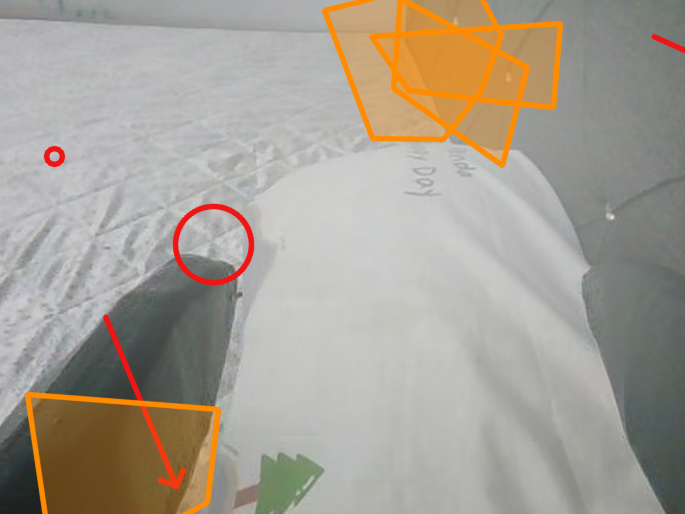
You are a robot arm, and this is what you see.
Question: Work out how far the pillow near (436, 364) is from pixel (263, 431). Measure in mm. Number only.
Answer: 120

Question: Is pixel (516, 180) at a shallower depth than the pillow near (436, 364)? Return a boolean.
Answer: false

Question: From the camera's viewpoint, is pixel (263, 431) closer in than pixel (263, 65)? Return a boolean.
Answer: true

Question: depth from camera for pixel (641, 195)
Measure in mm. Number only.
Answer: 402

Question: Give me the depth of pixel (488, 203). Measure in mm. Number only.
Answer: 460

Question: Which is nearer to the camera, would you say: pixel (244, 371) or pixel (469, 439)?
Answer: pixel (469, 439)

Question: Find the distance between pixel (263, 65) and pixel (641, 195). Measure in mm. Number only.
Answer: 887

